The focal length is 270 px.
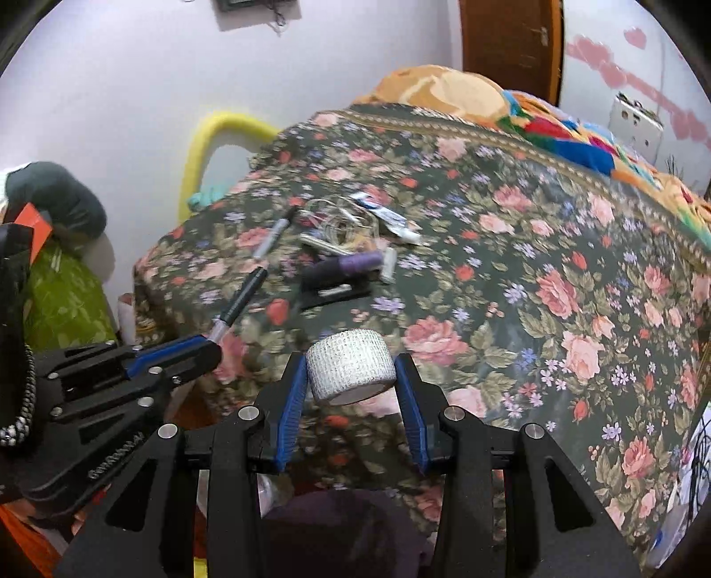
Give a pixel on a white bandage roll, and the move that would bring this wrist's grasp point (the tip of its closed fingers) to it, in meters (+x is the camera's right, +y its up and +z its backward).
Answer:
[350, 366], offset (0.000, 0.009, 0.026)

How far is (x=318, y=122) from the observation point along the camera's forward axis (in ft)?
1.615

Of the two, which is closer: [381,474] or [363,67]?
[381,474]

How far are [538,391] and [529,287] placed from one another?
11.4 cm

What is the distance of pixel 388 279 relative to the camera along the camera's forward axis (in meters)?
0.285

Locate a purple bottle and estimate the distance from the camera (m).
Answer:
(345, 267), 0.277 m

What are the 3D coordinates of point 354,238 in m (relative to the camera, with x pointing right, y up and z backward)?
(0.009, 0.063, -0.316)

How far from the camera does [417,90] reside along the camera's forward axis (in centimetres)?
48.5

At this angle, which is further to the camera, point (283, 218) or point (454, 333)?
point (283, 218)

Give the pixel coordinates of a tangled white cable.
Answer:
(342, 222)

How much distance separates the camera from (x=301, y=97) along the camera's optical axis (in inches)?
40.61

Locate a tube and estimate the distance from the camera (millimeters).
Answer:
[389,218], 317 millimeters

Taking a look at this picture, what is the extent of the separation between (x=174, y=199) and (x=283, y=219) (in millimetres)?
802

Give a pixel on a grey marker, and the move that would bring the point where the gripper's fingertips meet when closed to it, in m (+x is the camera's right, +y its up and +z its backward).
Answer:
(276, 231), offset (-0.087, 0.111, -0.190)

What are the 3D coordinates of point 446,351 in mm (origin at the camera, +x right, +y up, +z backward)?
(88, -51, -228)

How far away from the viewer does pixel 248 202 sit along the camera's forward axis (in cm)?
37.6

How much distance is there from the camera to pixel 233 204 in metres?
0.377

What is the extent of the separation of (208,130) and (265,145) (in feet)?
0.974

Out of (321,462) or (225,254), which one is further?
(225,254)

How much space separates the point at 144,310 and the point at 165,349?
0.390 metres

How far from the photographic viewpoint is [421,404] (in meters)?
0.080

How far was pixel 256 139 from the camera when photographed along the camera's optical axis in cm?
98.0
